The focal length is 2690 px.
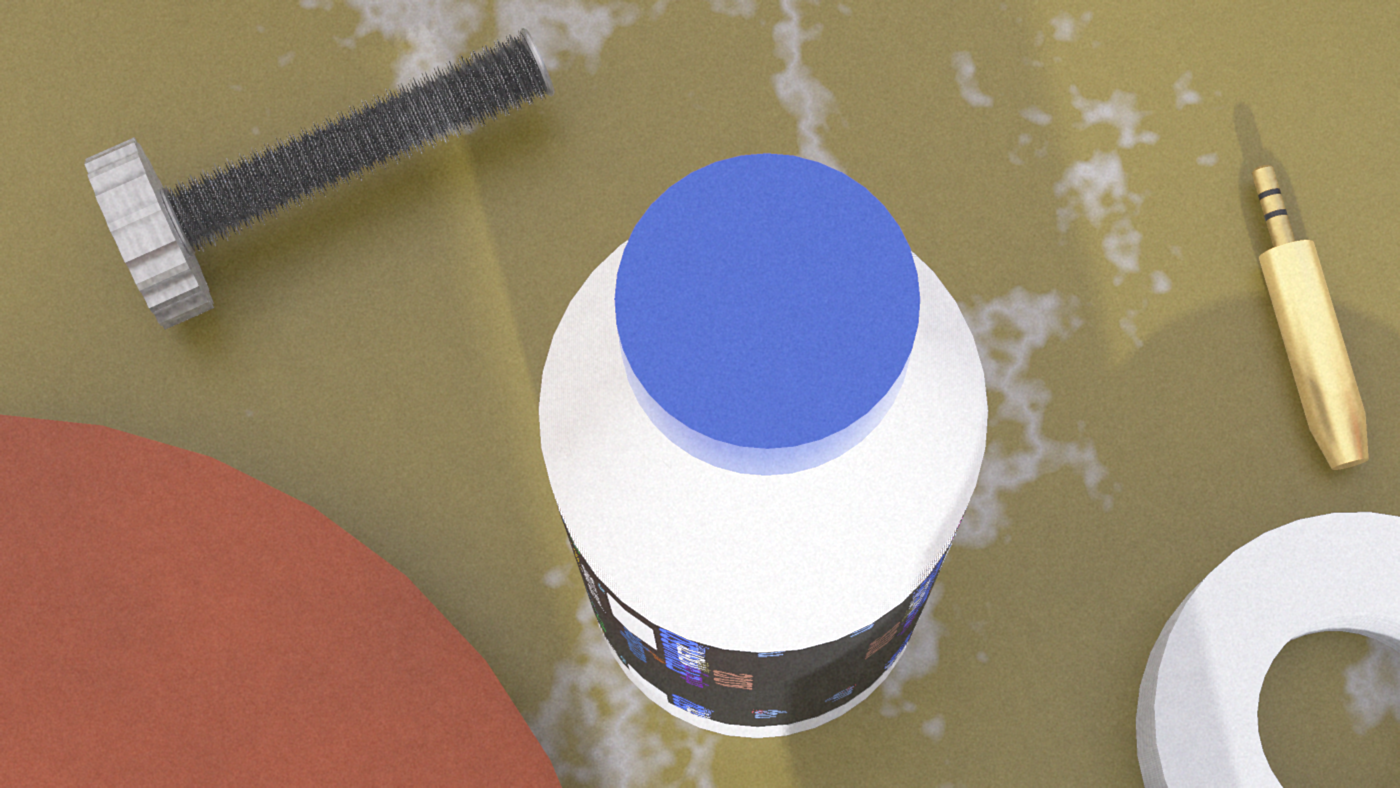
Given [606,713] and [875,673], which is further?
[606,713]

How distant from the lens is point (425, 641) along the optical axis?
396mm

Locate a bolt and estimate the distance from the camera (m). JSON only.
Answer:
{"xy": [291, 171], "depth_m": 0.413}

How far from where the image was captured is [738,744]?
16.16 inches

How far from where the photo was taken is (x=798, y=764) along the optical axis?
0.410 meters

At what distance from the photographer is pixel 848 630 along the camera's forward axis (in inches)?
12.46

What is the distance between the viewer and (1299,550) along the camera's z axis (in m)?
0.397

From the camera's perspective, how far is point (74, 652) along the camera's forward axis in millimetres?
407

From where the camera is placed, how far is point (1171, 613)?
0.414 meters

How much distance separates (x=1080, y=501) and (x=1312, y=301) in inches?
1.86

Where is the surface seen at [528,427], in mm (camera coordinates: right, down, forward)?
(-27, 5, 422)

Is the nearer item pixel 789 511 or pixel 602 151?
pixel 789 511

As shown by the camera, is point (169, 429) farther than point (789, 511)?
Yes

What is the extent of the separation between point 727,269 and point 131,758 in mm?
181

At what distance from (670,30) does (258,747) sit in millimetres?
132

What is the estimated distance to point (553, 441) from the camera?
306mm

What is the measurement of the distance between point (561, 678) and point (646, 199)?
78 mm

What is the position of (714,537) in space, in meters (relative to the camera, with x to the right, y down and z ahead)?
(0.002, 0.015, 0.289)
